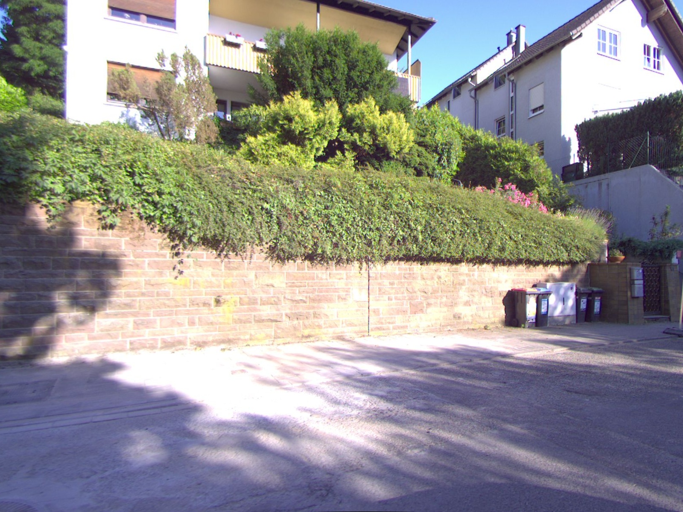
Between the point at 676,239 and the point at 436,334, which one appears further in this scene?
the point at 676,239

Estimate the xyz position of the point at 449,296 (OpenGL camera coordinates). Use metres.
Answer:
(2.52, -0.92, -9.66)

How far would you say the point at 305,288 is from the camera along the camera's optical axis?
7.99m

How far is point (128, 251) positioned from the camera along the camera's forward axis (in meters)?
6.77

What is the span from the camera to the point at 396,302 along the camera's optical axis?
8.98 meters

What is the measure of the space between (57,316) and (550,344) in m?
8.12

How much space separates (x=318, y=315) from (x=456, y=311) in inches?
138

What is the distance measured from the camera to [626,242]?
42.0ft

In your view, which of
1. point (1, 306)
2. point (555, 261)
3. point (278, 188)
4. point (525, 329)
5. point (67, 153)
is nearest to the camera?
point (1, 306)

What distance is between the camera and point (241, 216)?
750cm

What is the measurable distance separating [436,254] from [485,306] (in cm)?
197

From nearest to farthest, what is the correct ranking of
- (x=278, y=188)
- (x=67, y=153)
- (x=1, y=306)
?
1. (x=1, y=306)
2. (x=67, y=153)
3. (x=278, y=188)

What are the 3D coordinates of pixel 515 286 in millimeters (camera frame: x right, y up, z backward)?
(4292, -711, -10102)

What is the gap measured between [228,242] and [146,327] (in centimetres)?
181

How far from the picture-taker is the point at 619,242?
1307cm

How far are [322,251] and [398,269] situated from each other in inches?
73.7

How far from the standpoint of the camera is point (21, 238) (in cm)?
619

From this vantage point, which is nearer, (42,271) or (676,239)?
(42,271)

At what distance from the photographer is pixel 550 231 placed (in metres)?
10.7

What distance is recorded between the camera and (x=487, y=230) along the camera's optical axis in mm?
9712

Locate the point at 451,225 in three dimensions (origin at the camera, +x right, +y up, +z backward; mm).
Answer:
(2461, 649, -9224)

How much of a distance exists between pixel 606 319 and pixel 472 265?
427cm
